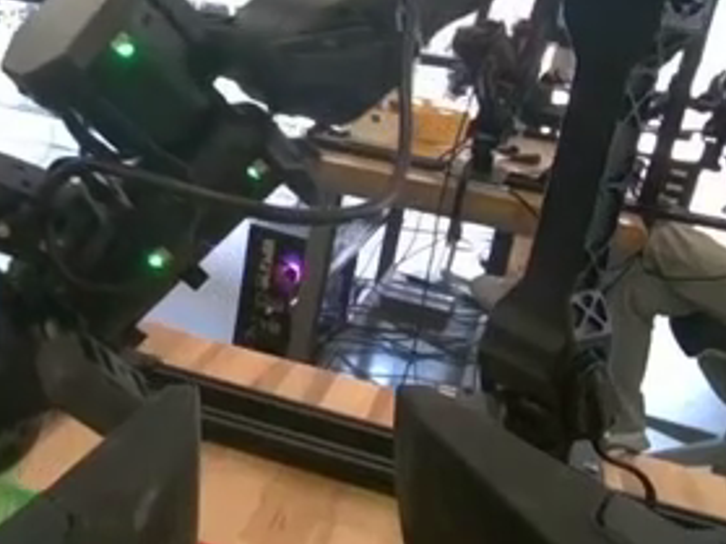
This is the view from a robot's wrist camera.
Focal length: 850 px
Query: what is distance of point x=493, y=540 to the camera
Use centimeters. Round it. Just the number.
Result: 8
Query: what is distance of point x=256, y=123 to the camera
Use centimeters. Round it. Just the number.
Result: 37
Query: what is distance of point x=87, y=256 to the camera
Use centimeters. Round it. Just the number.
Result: 35
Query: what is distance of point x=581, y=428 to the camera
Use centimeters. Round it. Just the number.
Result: 62
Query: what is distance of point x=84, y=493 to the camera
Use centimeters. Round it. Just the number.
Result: 7
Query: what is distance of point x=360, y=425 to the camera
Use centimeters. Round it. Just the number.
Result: 72
